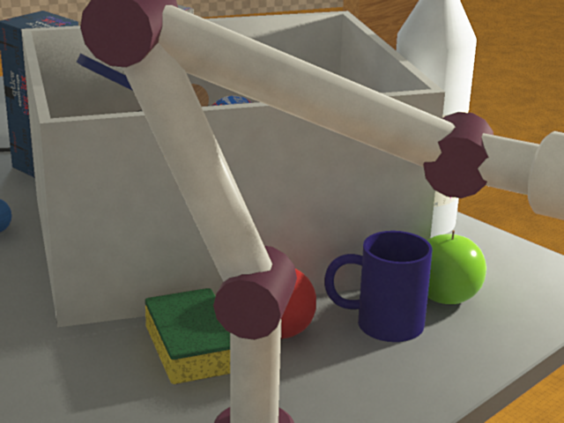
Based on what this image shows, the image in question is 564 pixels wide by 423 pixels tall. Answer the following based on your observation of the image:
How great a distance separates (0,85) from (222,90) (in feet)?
1.750

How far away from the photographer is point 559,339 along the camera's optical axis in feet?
3.413

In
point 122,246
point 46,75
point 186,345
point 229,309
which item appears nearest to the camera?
point 229,309

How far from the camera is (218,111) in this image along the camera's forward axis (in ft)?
3.225

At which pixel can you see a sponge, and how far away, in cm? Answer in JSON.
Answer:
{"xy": [189, 335], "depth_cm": 97.1}

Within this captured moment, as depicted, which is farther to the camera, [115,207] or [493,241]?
[493,241]

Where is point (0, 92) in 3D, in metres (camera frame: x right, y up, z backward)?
(-0.445, 0.187, -1.632)

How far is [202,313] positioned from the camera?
39.59 inches

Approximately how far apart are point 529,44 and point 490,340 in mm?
3716

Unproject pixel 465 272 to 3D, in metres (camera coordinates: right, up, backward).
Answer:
(0.188, -0.063, -1.056)

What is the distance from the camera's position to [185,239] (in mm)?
1034

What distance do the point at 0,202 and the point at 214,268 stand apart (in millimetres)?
300

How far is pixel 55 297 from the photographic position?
102.3cm

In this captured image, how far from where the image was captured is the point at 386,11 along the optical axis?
2554mm

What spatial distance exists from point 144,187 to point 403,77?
31.5cm

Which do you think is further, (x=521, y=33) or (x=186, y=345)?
(x=521, y=33)

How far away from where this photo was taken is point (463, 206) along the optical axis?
3.078 meters

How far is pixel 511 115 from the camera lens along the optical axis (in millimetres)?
3766
